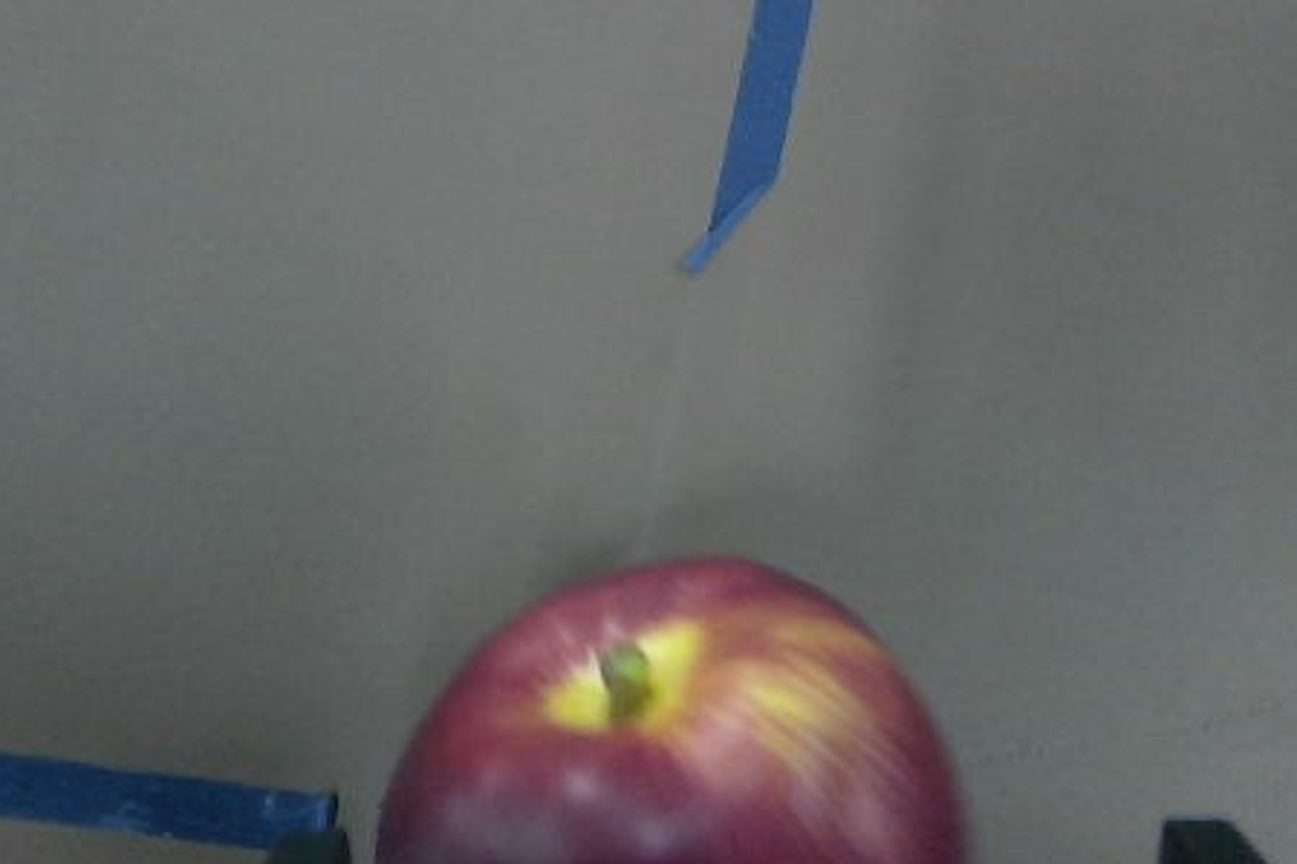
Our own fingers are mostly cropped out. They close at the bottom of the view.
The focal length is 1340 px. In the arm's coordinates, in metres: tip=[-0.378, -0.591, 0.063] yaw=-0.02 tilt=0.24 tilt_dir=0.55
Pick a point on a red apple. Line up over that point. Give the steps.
Red apple: at (671, 824)
Where the gripper would land: (682, 773)
Error right in the image ≈ -0.002 m
Error up in the image ≈ -0.007 m
Image right, in the arm's axes = (cos(yaw), sin(yaw)) = (cos(-0.02), sin(-0.02)) = (1.000, -0.020)
Image up, in the arm's axes = (-sin(yaw), cos(yaw)) = (0.020, 1.000)
Move = error right × image right + error up × image up = -0.002 × (1.000, -0.020) + (-0.007) × (0.020, 1.000) = (-0.002, -0.007) m
New position = tip + move = (-0.378, -0.591) + (-0.002, -0.007) = (-0.380, -0.598) m
Length of the move = √((-0.002)² + (-0.007)²) = 0.007 m
Lined up to begin with (within 0.02 m)? 0.007 < 0.02, so yes
